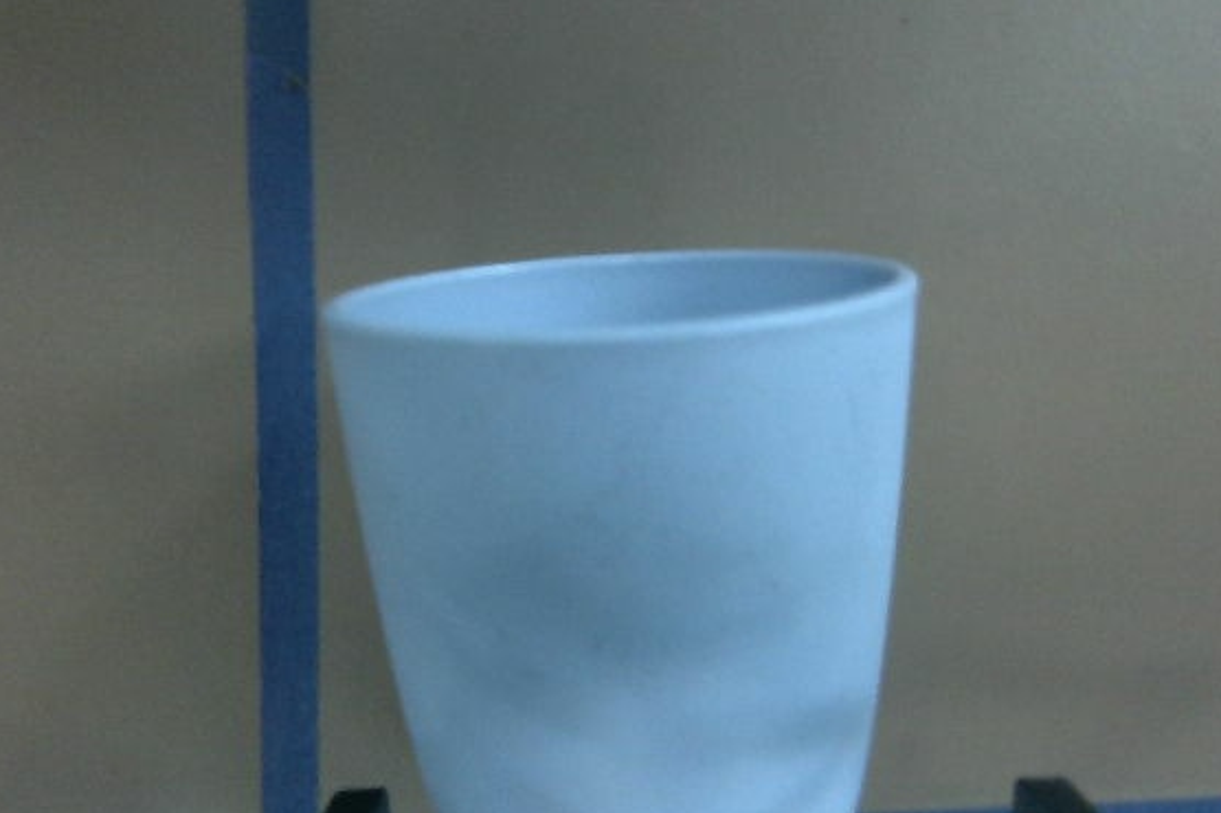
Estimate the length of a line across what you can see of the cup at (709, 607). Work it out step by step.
True size ≈ 7.7 cm
Edges: (381, 607), (888, 607)
Size in pixels = 888 - 381 = 507 px
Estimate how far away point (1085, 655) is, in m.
0.207
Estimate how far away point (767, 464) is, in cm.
13.0
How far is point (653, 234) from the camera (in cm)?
17.9
